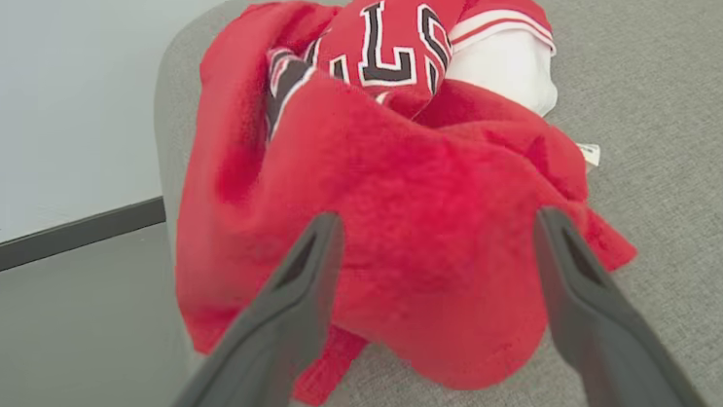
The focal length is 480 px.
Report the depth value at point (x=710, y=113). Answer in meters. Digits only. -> 0.254
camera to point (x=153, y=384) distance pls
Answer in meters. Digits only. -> 0.504
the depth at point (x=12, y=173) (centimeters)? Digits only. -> 59.9
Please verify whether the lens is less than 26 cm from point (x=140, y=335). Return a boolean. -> False
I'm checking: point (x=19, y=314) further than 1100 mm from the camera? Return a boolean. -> False
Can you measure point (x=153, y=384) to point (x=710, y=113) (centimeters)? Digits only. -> 53.2
